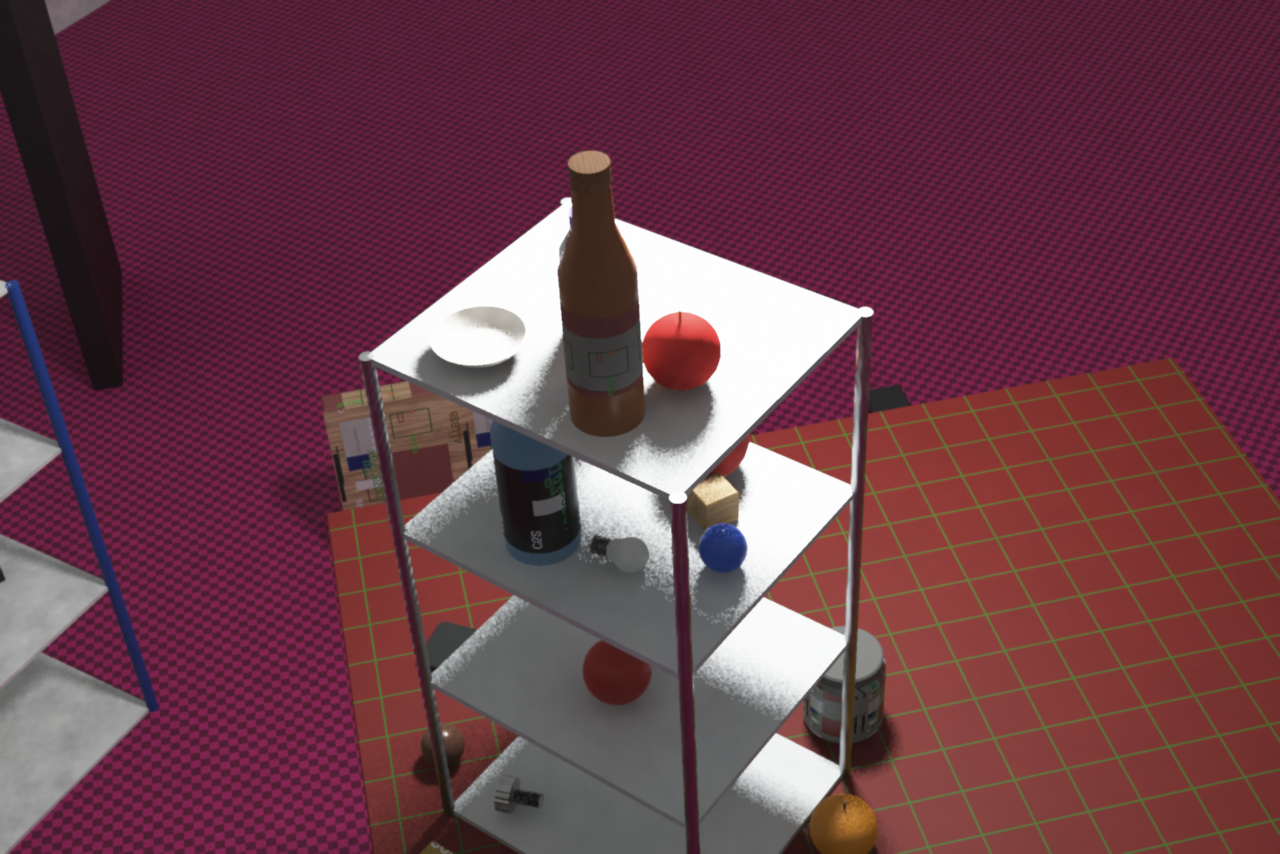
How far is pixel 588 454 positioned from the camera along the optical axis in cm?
138.4

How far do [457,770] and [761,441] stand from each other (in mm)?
628

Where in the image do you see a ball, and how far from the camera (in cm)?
[450,744], 190.2 cm

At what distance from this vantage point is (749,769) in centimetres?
190.0

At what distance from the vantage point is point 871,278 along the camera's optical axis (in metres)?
4.04

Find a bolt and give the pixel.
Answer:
[514,795]

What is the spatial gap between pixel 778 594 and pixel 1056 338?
6.336 feet

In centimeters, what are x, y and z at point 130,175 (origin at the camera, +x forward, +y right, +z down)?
(452.4, -128.2, -63.3)

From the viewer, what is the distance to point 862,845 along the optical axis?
1780 millimetres

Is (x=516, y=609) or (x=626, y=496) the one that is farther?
(x=516, y=609)

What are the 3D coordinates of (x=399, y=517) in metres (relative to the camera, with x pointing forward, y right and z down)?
(1.604, -0.215, 0.081)

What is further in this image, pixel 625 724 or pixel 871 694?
pixel 871 694

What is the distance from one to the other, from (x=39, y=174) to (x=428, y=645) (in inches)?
74.05

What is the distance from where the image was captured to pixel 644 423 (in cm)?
140.9

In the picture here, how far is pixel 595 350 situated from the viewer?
4.409 ft

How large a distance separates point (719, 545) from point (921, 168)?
300.5cm

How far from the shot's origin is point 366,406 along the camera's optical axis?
3.16 m

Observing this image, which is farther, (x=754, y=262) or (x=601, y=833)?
(x=754, y=262)

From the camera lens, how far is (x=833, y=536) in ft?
7.13
